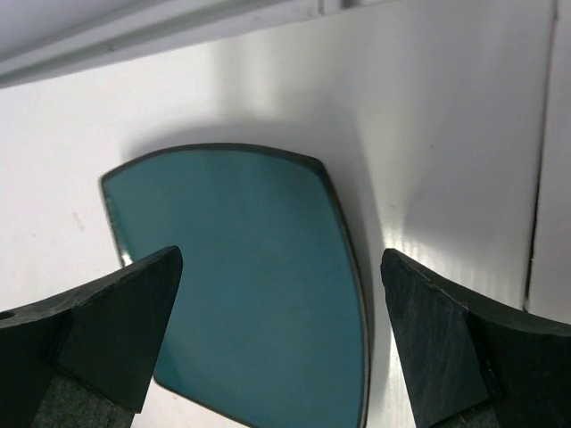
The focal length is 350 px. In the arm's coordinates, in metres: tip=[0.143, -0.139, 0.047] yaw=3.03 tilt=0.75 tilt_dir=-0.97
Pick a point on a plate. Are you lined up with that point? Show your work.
Plate: pixel (240, 267)
Spot straight below the gripper: (312, 234)
Error right in the image ≈ -0.047 m
Error up in the image ≈ -0.031 m
Image right, in the arm's axes = (cos(yaw), sin(yaw)) = (cos(3.03), sin(3.03)) = (-0.994, 0.111)
Image up, in the arm's axes = (-sin(yaw), cos(yaw)) = (-0.111, -0.994)
Move = error right * image right + error up * image up = -0.047 * (-0.994, 0.111) + (-0.031) * (-0.111, -0.994) = (0.050, 0.026) m
Goal = tip + move = (0.143, -0.139) + (0.050, 0.026) = (0.193, -0.113) m
Distance to move = sqrt(0.050^2 + 0.026^2) = 0.056 m
Lined up (within 0.02 m)? 0.056 >= 0.02, so no
